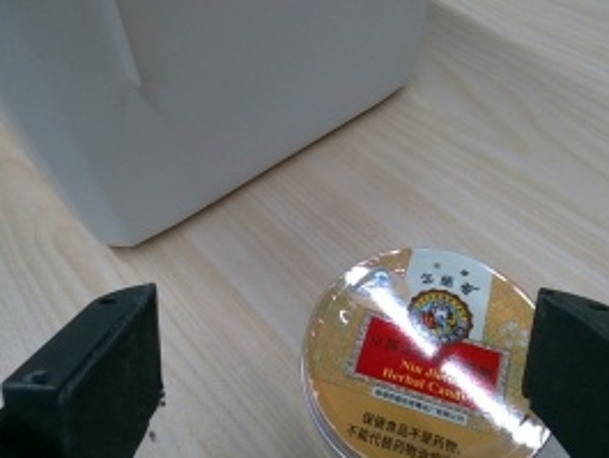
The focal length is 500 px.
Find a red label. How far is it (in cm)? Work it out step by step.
Pixel: (451, 373)
Opposite edges: (364, 343), (496, 384)
Size in pixels = sqrt((496 - 364)^2 + (384 - 343)^2) = 138 px
Actual size ≈ 3.6 cm
Depth = focal length * actual size / size in pixels = 500 * 3.6 / 138 = 13.0 cm
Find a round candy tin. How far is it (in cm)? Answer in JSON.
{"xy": [417, 334], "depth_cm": 14.1}
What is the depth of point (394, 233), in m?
0.191
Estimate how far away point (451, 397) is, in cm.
13.0
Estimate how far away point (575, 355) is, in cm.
8.3
